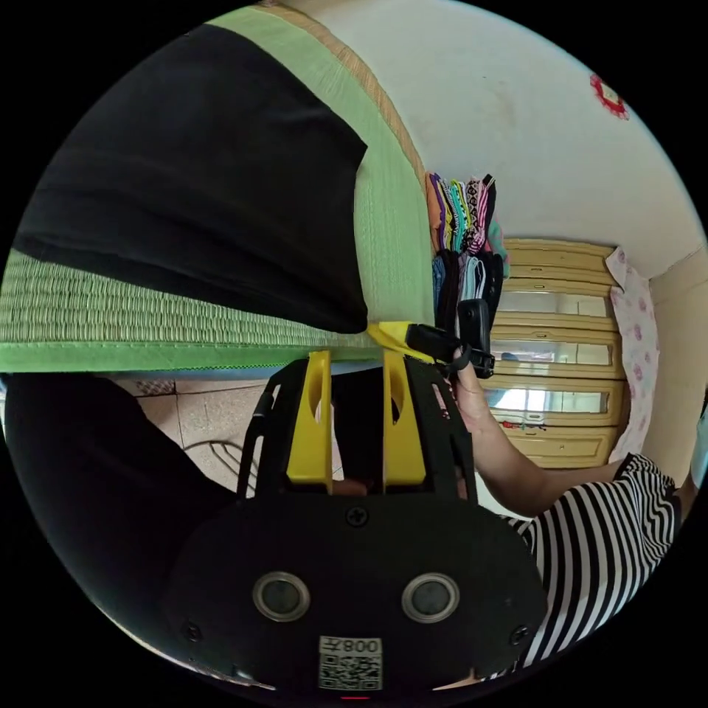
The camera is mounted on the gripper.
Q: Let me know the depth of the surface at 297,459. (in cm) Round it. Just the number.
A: 7
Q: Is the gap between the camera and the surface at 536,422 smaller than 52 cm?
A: nope
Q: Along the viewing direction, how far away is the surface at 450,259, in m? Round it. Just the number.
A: 0.73
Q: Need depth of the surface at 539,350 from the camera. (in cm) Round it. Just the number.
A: 120
